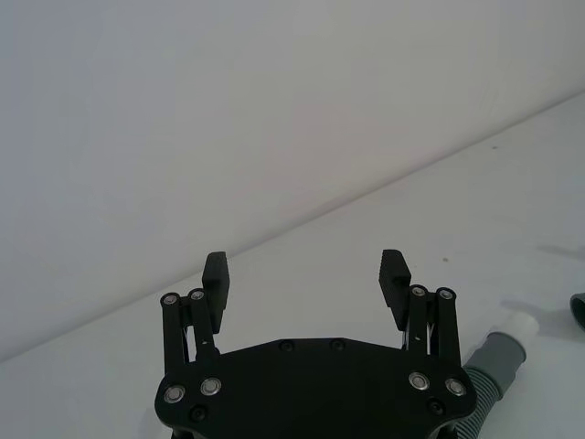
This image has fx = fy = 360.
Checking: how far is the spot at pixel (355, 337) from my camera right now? 26.7 cm
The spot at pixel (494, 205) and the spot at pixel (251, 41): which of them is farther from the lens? the spot at pixel (494, 205)
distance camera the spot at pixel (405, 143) 46.1 cm
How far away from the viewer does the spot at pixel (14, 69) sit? 23.1 cm
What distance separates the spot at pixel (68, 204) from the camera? 28.2 cm
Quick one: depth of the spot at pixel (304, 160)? 38.8 cm
